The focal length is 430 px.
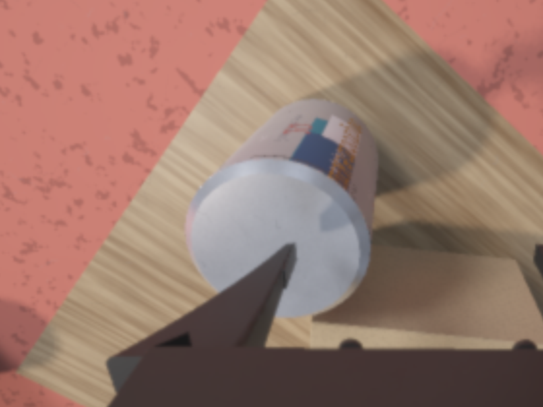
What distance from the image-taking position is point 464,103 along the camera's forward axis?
0.230 metres

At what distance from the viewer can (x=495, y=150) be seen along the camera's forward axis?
23.6 cm

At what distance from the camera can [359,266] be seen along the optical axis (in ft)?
0.553

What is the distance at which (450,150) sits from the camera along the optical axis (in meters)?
0.244

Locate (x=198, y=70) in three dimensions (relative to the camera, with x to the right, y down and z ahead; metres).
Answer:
(-0.036, -0.076, 0.267)

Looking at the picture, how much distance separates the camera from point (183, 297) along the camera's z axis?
34.6cm

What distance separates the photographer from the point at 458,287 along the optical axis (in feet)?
0.782

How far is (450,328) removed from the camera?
209mm

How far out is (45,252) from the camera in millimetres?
356
